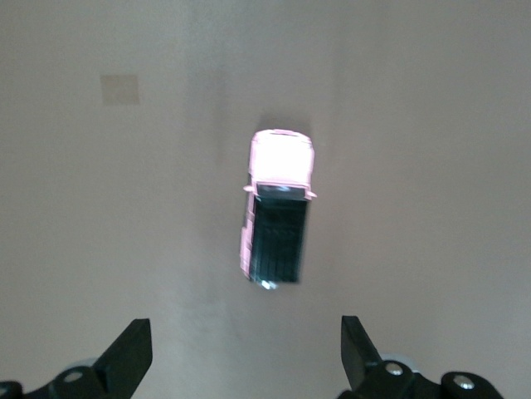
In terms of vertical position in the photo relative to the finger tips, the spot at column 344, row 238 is further up.
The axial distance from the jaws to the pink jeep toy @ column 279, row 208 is 8 cm.
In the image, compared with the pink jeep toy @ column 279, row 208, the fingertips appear lower.
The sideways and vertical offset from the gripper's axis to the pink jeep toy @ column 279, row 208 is 2 cm right and 5 cm up.
